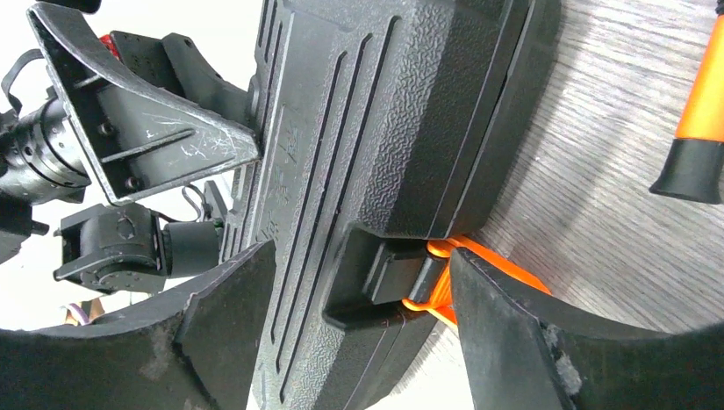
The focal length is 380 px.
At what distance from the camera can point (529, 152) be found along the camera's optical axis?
15.1cm

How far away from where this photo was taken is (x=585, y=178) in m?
0.134

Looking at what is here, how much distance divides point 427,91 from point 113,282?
1.180 feet

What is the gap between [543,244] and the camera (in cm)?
14.7

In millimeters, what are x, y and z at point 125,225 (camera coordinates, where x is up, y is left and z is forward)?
(-19, 227, 365)

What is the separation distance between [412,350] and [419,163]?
0.107 m

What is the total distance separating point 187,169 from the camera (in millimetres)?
202

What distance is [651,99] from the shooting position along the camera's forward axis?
0.385 ft

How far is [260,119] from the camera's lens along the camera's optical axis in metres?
0.201

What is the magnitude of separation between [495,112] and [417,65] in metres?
0.034

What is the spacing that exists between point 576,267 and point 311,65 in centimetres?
12.9

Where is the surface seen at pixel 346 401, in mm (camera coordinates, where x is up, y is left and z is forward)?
(-93, 8, 178)

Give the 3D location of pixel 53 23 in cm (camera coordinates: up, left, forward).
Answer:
(8.5, 14.4, 17.9)

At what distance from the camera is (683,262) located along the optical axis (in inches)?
4.38

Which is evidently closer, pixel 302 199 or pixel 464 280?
pixel 464 280

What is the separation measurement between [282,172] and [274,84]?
0.143 ft

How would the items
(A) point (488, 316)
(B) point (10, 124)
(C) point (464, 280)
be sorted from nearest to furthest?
1. (A) point (488, 316)
2. (C) point (464, 280)
3. (B) point (10, 124)

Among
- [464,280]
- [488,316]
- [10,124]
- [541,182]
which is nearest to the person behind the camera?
[488,316]

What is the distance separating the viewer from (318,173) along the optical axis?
15.6cm

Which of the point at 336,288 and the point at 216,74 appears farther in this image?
the point at 216,74

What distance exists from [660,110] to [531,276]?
0.070m

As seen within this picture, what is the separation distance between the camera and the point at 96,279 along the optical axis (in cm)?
34.8

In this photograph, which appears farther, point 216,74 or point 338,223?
point 216,74
